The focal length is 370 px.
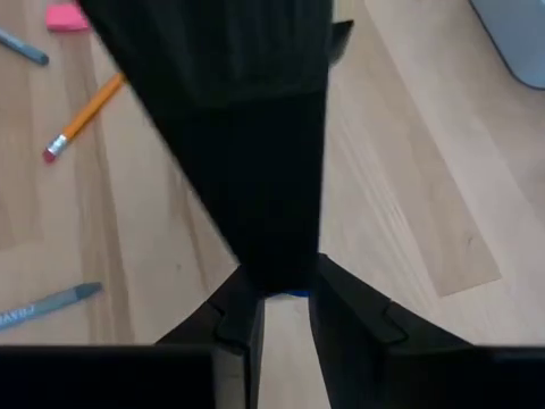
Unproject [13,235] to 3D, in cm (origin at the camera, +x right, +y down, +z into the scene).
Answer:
(-16.1, 1.9, 21.6)

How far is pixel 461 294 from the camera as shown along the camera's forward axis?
0.794ft

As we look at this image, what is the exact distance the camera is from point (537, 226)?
268 millimetres

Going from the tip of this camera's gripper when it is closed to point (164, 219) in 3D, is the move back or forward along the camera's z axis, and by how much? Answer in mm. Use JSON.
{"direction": "forward", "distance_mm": 124}

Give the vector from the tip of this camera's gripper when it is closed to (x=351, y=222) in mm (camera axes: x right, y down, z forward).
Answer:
(49, -7, 141)

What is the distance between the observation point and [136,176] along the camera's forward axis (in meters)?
0.241

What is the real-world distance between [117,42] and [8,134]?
0.819 feet

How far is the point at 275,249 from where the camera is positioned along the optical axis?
2.49 inches

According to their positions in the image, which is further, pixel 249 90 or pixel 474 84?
pixel 474 84

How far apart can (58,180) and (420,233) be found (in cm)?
24.5

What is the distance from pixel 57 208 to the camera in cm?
22.6

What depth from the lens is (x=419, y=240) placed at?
0.827 ft

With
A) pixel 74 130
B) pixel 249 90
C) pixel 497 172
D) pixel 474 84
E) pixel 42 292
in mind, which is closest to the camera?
pixel 249 90

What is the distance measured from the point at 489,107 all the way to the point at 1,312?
371mm

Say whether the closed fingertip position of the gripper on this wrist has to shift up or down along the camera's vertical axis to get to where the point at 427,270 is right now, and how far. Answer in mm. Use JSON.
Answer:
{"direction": "down", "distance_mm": 24}

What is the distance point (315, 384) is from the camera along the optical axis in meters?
0.210

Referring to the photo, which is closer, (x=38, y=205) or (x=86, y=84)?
(x=38, y=205)

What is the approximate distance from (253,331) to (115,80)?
254mm

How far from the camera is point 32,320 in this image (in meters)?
0.201

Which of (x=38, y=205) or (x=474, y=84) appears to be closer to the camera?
(x=38, y=205)

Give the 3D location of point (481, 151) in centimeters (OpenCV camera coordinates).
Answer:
(15.7, -4.0, 28.6)

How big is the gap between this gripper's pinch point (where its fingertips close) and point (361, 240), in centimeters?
14.8

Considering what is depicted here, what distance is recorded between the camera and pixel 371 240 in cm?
24.8

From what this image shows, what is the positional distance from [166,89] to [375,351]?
0.173 ft

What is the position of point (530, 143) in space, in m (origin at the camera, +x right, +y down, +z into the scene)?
(0.198, -0.047, 0.294)

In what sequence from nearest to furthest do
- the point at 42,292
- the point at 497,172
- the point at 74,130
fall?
1. the point at 42,292
2. the point at 74,130
3. the point at 497,172

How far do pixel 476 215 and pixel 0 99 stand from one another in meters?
0.347
